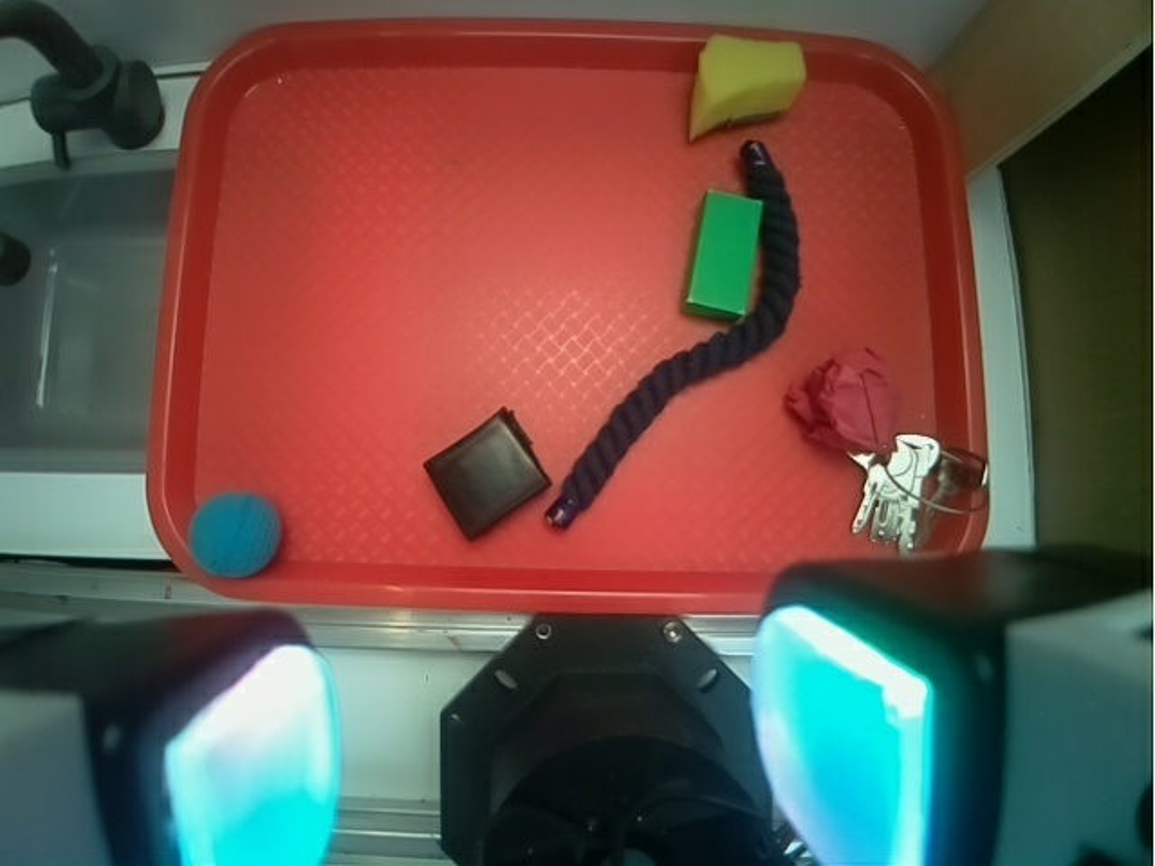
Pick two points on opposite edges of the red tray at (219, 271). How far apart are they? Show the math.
True size ≈ 42.1 cm
Edges: (161, 313), (977, 323)
Size in the image = √((977 − 161)² + (323 − 313)²) = 816 px
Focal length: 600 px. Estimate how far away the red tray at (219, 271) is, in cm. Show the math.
Distance = focal length × true size ÷ size in the image = 600 × 42.1 ÷ 816 = 31.0 cm
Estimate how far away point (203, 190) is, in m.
0.311
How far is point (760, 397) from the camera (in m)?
0.304
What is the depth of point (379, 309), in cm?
31.2
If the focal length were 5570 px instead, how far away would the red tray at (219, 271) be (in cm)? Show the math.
Distance = focal length × true size ÷ size in the image = 5570 × 42.1 ÷ 816 = 287.4 cm
